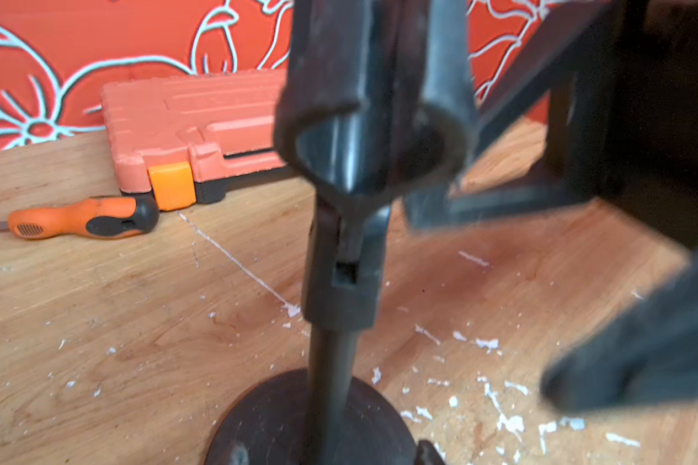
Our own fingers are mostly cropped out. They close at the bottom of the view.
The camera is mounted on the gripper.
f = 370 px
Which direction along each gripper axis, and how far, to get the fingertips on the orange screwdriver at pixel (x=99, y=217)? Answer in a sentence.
Shift 18.4 cm to the left, 2.5 cm down and 21.5 cm forward.
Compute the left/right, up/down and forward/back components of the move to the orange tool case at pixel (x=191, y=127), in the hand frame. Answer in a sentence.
For the tool tip to get to the orange tool case at pixel (x=191, y=127), move it 13.2 cm to the left, 2.4 cm up and 30.8 cm forward.
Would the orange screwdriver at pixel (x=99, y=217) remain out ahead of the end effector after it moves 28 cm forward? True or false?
false
